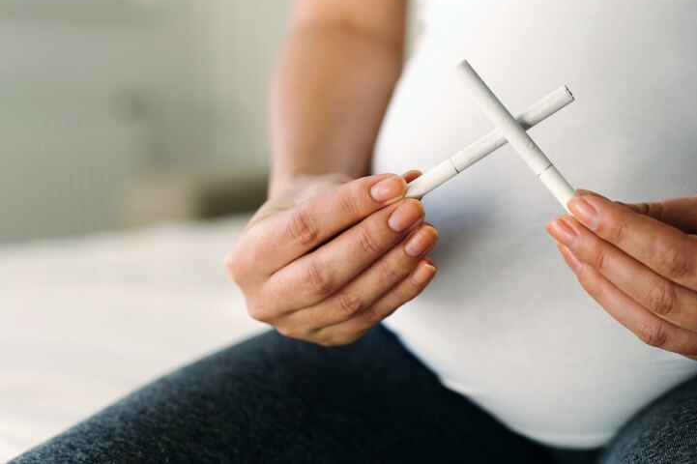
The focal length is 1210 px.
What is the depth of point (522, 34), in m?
0.646
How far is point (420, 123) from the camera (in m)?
0.651
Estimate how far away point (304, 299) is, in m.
0.557
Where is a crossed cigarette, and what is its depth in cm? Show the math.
Location: (503, 137)
Endpoints: (410, 184), (572, 101)
Apparent span = sqrt((572 - 410)^2 + (184 - 101)^2) = 182 px
Actual span: about 7.6 cm
Depth = focal length * actual span / apparent span = 1210 * 7.6 / 182 = 50.5 cm
